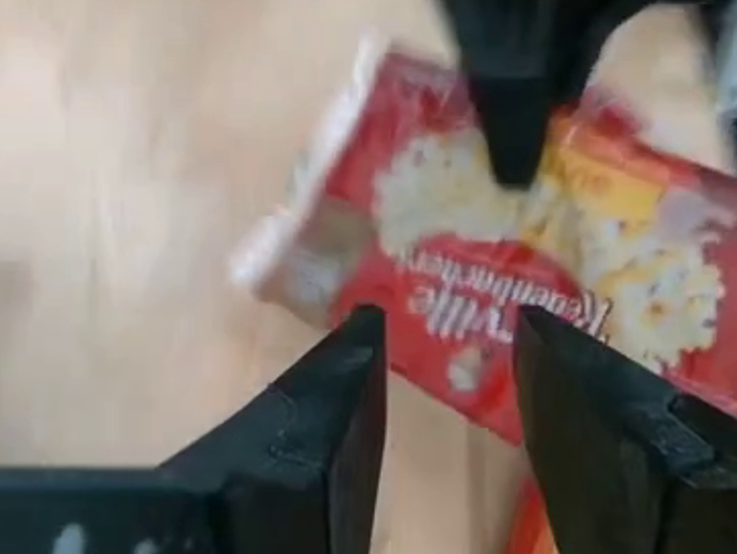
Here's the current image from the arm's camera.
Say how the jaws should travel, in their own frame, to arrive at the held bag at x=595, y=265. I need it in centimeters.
right by 4.9 cm, down by 2.2 cm, forward by 8.6 cm
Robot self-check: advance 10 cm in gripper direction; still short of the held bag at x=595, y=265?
no
